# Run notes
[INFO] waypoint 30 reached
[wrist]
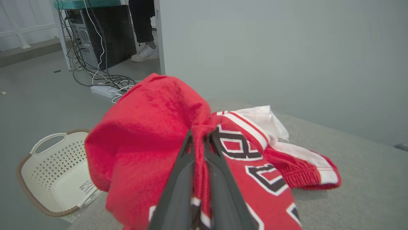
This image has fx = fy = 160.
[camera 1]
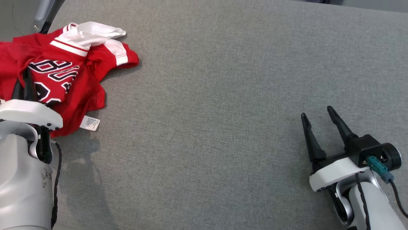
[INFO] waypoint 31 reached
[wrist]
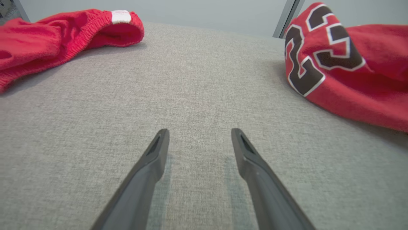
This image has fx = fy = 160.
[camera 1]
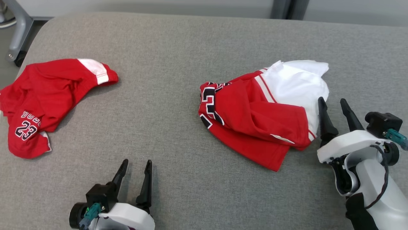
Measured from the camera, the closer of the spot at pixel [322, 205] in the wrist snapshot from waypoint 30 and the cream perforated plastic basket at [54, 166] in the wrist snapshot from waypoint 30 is the spot at pixel [322, 205] in the wrist snapshot from waypoint 30.
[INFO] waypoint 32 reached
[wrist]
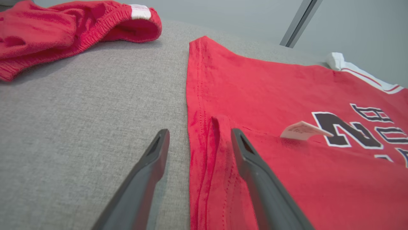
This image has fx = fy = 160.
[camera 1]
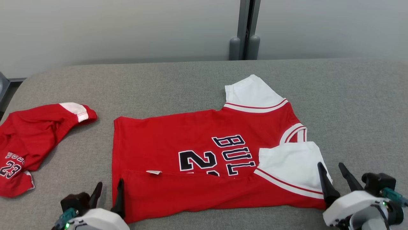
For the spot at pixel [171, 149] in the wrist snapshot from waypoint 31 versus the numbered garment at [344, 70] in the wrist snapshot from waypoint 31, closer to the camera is the spot at pixel [171, 149] in the wrist snapshot from waypoint 31.
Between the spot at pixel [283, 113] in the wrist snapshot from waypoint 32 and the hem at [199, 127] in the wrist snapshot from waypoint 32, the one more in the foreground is the hem at [199, 127] in the wrist snapshot from waypoint 32.
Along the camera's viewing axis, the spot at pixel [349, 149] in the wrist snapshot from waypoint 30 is 0.26 meters out.
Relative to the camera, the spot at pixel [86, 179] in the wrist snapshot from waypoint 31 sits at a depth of 0.10 meters.
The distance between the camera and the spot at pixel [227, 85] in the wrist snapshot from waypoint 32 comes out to 0.18 meters.
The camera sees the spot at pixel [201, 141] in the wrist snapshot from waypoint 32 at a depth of 0.13 meters.
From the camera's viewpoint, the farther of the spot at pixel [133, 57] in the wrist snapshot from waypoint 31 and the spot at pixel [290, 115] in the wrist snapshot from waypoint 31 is the spot at pixel [133, 57] in the wrist snapshot from waypoint 31.
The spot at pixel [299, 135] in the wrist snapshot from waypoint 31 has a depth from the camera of 0.15 meters.
